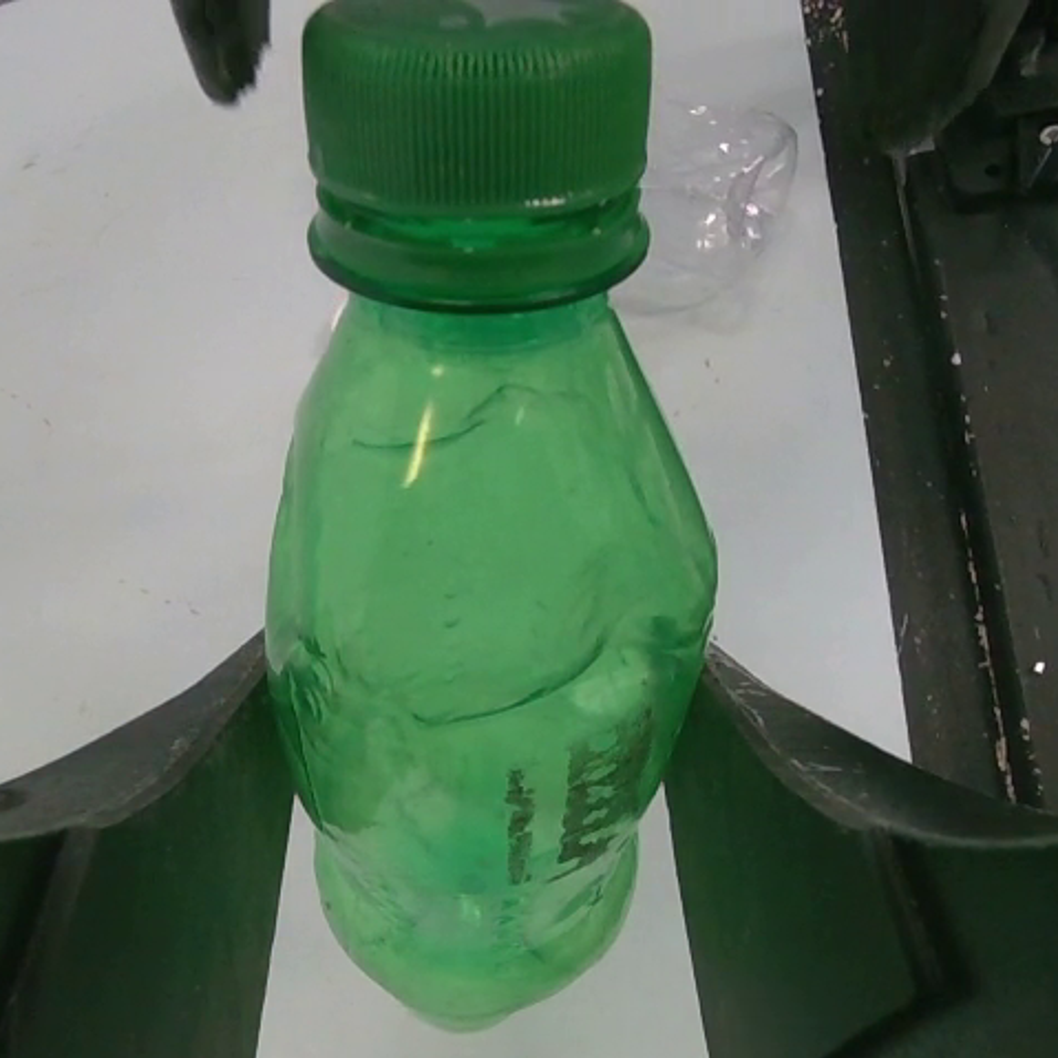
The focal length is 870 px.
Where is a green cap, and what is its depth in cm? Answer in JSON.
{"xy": [473, 113], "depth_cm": 6.7}
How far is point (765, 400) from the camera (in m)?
0.337
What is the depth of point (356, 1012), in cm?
30.0
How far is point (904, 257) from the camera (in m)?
0.347
